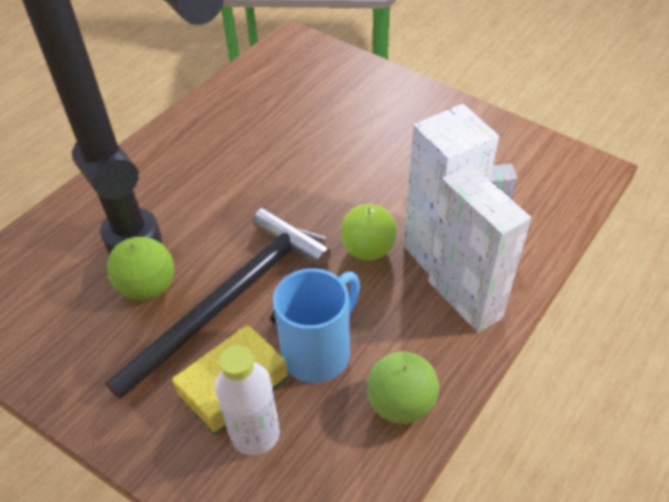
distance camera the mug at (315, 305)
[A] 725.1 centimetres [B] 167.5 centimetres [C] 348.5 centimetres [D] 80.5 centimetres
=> [D]
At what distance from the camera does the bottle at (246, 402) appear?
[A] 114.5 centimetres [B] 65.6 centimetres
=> [B]
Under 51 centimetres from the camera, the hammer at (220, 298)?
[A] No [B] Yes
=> [A]
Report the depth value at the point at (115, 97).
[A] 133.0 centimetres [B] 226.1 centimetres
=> [B]
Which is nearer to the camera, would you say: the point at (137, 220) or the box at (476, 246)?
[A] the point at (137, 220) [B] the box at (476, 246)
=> [B]
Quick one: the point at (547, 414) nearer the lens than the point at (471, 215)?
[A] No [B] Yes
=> [A]
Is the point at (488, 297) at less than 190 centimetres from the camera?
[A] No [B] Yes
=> [B]
